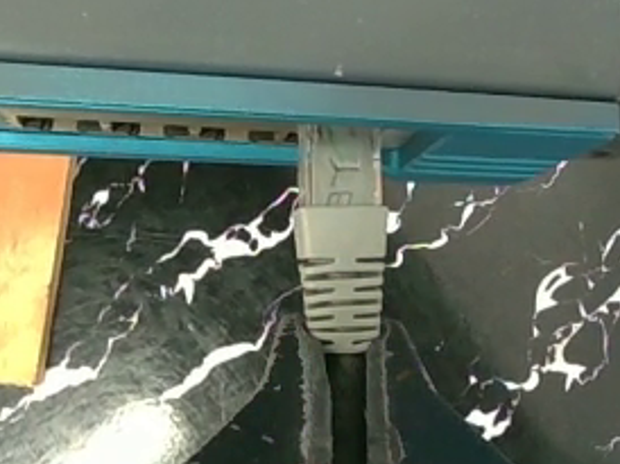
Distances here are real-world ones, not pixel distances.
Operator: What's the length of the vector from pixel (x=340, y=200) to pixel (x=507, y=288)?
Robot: I get 12.3 inches.
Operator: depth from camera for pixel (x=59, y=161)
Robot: About 16.0 inches.
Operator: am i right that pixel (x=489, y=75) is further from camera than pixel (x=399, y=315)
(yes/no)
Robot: no
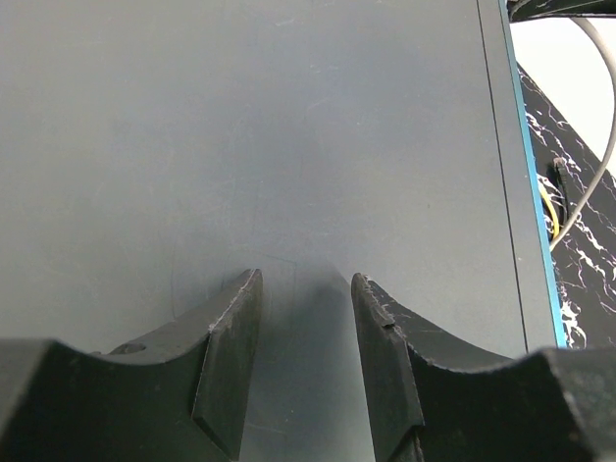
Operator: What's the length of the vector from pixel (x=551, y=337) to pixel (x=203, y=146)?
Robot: I get 7.0 inches.
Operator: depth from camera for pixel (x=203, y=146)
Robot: About 6.7 inches.
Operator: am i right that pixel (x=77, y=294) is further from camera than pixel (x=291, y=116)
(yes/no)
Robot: no
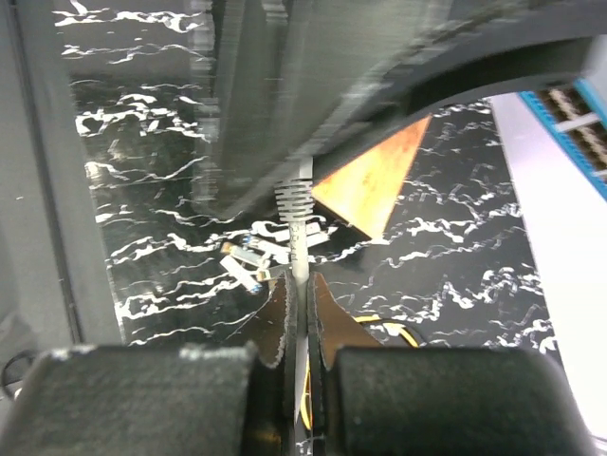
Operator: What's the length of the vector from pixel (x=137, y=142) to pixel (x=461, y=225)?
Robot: I get 20.2 inches.
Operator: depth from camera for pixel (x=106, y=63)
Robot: About 16.9 inches.
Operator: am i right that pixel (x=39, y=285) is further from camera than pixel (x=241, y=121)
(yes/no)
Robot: yes
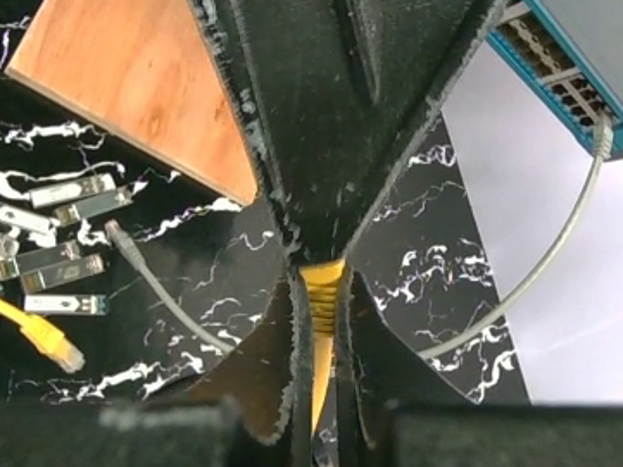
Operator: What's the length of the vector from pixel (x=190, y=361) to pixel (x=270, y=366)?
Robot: I get 18.5 inches.
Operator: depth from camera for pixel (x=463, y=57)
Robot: About 4.2 inches.
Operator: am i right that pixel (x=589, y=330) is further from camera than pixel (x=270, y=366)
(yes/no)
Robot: yes
